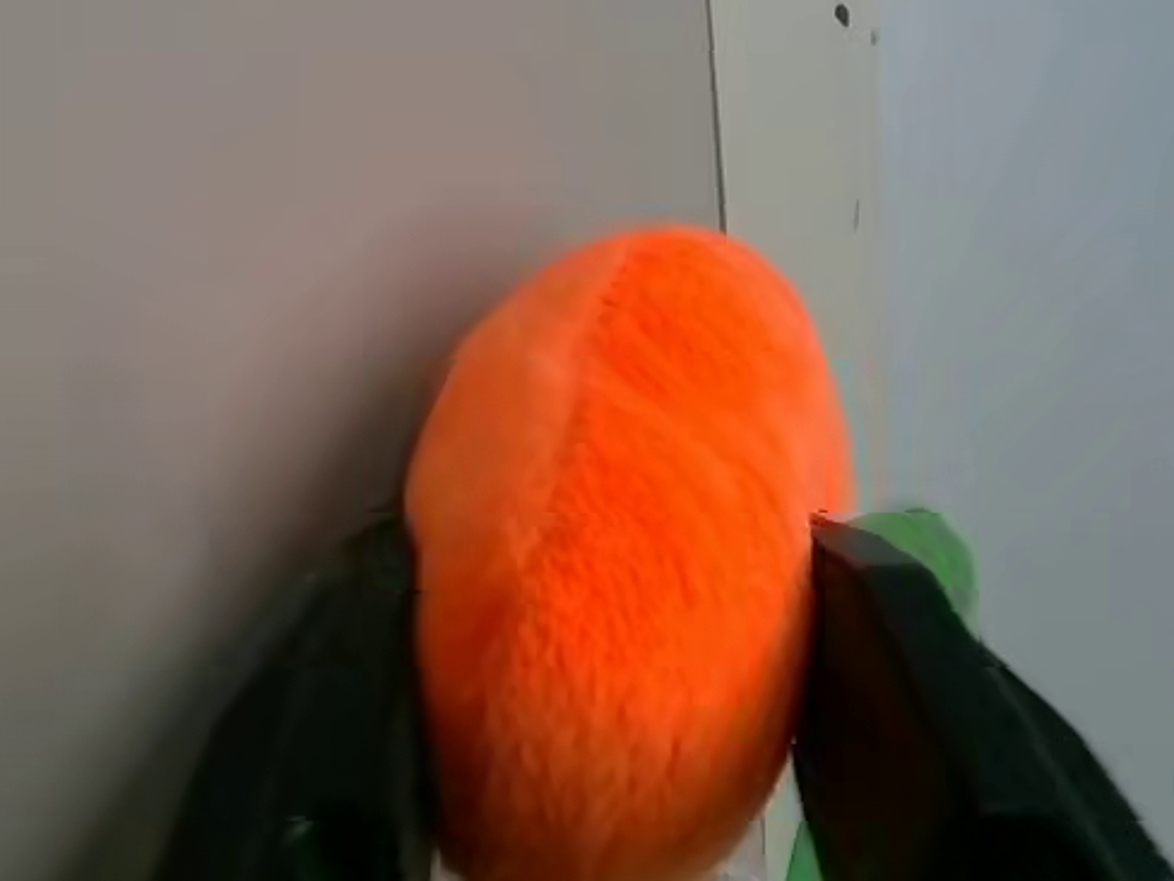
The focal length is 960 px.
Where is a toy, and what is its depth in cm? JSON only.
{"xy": [614, 574], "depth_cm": 7.2}
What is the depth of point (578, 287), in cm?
9.0
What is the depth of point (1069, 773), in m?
0.07
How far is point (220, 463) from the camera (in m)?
0.08
